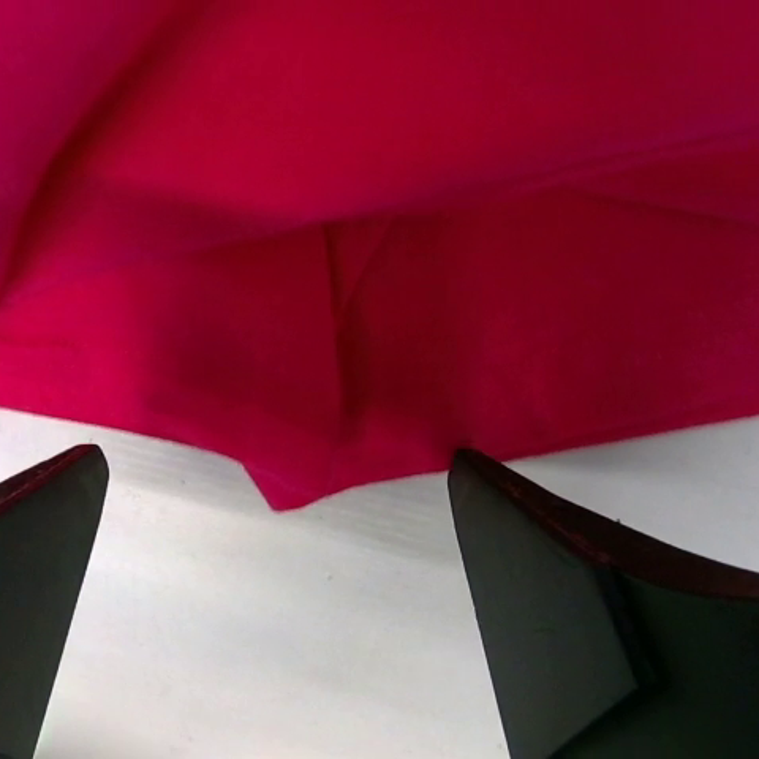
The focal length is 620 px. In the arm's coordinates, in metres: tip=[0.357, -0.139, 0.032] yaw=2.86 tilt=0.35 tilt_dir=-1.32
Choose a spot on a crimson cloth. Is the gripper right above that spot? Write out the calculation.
Crimson cloth: pixel (324, 244)
Where the gripper would land: (285, 431)
Gap right in the picture ≈ 0.008 m
Gap up in the picture ≈ 0.050 m
Picture right, in the arm's axes = (cos(yaw), sin(yaw)) = (cos(2.86), sin(2.86)) = (-0.961, 0.278)
Picture up, in the arm's axes = (-sin(yaw), cos(yaw)) = (-0.278, -0.961)
Move = gap right · picture right + gap up · picture up = 0.008 · (-0.961, 0.278) + 0.050 · (-0.278, -0.961) = (-0.022, -0.046) m
Goal = tip + move = (0.357, -0.139) + (-0.022, -0.046) = (0.335, -0.185) m
Length of the move = √((-0.022)² + (-0.046)²) = 0.051 m
Lined up (within 0.02 m)? 0.051 ≥ 0.02, so no
